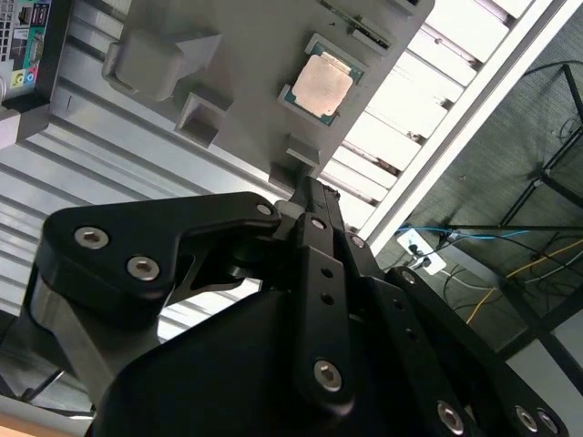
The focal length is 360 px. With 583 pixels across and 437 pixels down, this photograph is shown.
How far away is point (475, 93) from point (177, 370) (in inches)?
14.05

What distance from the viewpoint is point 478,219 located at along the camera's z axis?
1.314 meters

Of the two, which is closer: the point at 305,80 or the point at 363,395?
the point at 363,395

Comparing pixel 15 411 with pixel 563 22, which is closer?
pixel 563 22

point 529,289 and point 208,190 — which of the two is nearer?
point 208,190

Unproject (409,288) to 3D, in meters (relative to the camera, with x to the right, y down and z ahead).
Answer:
(0.039, 0.024, 0.118)

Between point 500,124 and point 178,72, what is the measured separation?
4.001ft

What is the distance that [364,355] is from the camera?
0.278 feet

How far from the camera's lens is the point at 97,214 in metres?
0.080

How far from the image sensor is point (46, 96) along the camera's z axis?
1.061ft

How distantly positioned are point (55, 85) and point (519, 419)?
391 millimetres

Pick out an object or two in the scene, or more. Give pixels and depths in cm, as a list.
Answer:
- cpu (321, 86): 31.1 cm

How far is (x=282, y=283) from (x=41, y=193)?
0.393 metres

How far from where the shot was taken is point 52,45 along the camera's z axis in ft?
0.991

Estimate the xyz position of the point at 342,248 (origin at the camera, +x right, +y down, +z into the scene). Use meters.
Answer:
(0.018, 0.011, 0.126)

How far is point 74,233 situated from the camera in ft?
0.240

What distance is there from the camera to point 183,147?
1.191 feet

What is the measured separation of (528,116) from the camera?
1.138 meters
